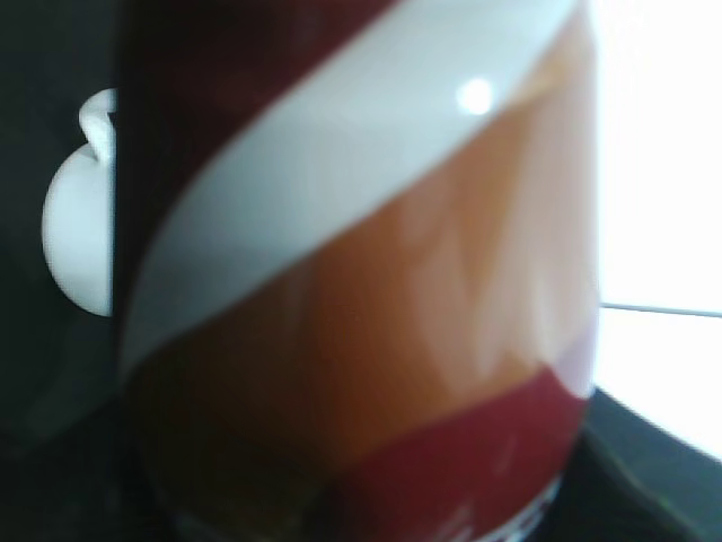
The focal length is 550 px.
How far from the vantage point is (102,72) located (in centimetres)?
23.1

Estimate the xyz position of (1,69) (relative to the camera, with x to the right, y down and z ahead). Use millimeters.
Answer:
(-128, -64, 197)

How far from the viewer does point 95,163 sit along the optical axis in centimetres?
22.7

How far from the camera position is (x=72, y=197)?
8.74 inches

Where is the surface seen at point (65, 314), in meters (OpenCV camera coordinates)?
(-0.121, 0.026, 0.228)

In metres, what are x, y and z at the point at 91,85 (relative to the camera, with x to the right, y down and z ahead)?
(-0.111, -0.067, 0.228)

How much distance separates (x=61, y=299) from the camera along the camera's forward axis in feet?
0.74

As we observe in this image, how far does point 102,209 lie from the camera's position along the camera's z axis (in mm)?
228

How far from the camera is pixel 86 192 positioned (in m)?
0.23

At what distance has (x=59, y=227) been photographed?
0.22 meters

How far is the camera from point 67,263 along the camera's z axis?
0.733ft

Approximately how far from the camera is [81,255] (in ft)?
0.74
